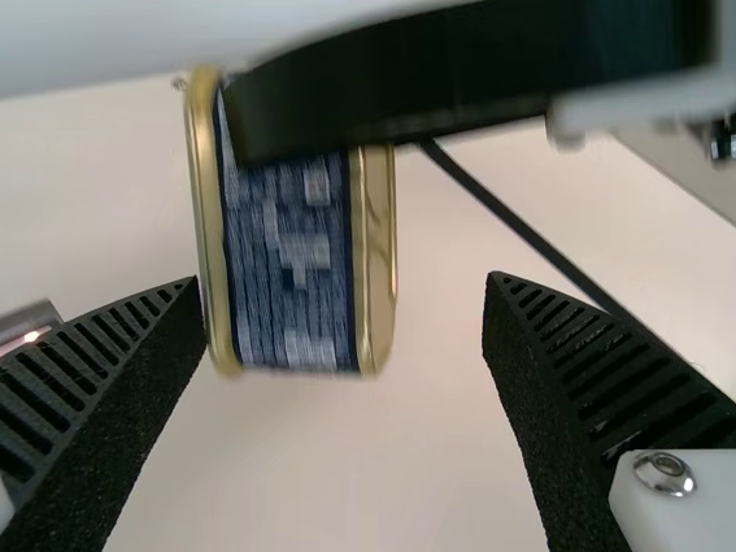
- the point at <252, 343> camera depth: 13.4 centimeters
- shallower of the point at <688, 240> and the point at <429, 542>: the point at <429, 542>
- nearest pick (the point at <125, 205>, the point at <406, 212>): the point at <125, 205>
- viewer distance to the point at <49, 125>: 39.6 centimeters
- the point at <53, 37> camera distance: 44.5 centimeters
